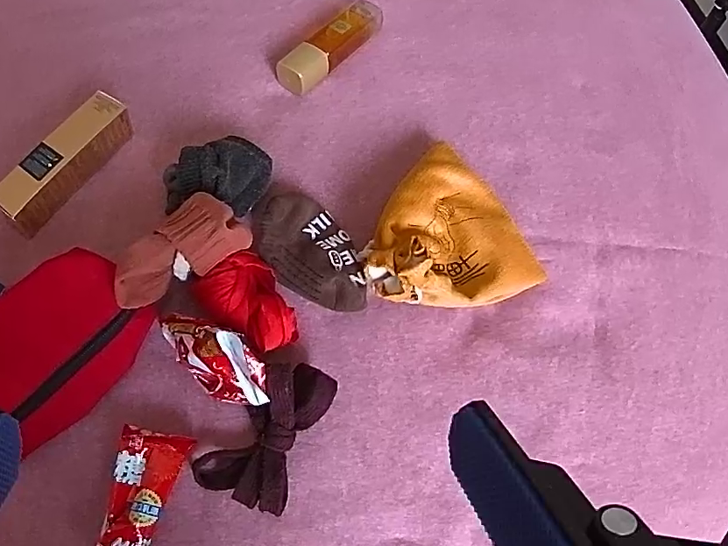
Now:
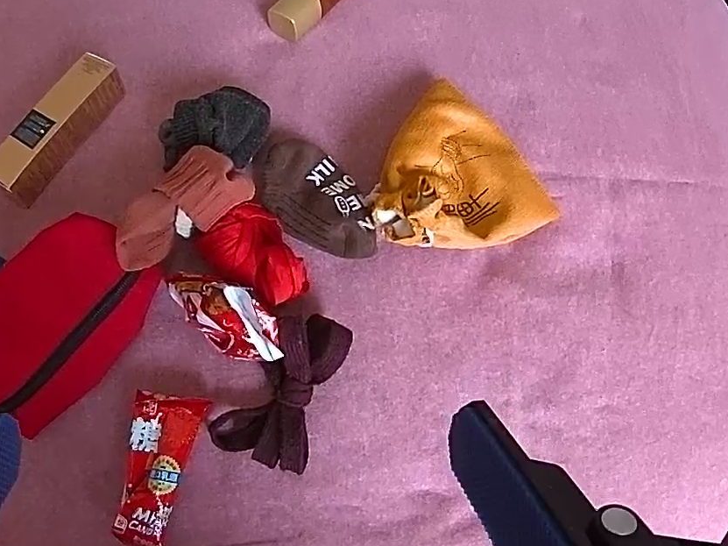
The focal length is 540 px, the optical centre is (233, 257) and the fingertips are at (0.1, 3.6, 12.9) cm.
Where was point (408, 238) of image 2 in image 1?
[397, 295]
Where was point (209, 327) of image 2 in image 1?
[199, 368]
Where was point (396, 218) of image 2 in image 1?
[387, 275]
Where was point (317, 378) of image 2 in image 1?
[300, 424]
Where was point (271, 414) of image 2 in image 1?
[253, 457]
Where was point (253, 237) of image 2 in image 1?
[247, 284]
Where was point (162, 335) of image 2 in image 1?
[153, 373]
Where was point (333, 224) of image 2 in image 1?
[325, 277]
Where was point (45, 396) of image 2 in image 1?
[35, 422]
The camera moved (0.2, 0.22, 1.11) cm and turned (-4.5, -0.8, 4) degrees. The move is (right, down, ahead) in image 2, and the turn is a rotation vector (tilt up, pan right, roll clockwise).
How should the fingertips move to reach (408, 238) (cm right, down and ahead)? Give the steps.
In image 1: (397, 295)
Lens distortion: small
Corrected for the turn = (397, 295) rotated by (4.5, 0.8, -4) degrees = (406, 241)
Disparity in y = 241 - 238 = 3 px, too small to triangulate
Depth ≈ 30.1 cm
Right of the camera ≈ 10.2 cm
Down from the camera ≈ -1.1 cm
Offset = (right, down, depth) - fingertips = (10.2, -1.1, 30.1) - (0.1, 3.6, 12.9) = (10.1, -4.7, 17.2) cm
Between the fingers? no
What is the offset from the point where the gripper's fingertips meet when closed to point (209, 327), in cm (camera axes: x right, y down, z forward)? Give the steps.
In image 1: (199, 368)
Lens distortion: small
Corrected for the turn = (199, 368) rotated by (4.5, 0.8, -4) degrees = (213, 326)
Disparity in x = 213 - 209 = 4 px, too small to triangulate
Depth ≈ 30.9 cm
Right of the camera = (x - centre x) * depth / focal length = (209 - 233) * 30.9 / 540 = -1.4 cm
Down from the camera = (y - centre y) * depth / focal length = (327 - 257) * 30.9 / 540 = 4.0 cm
Offset = (right, down, depth) - fingertips = (-1.4, 4.0, 30.9) - (0.1, 3.6, 12.9) = (-1.5, 0.4, 18.0) cm
Between the fingers? no
